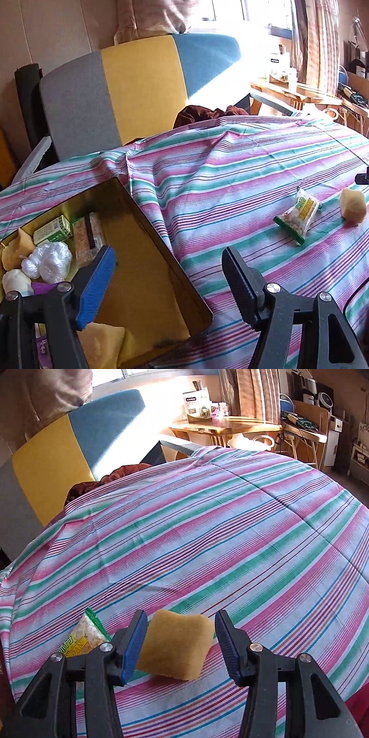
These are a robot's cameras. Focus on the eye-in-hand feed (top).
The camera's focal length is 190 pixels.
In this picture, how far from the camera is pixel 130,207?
About 32.0 centimetres.
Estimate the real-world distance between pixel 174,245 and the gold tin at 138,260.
About 5.7 centimetres.
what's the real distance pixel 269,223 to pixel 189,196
About 14.1 centimetres.
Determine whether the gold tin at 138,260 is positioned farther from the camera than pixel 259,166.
No.
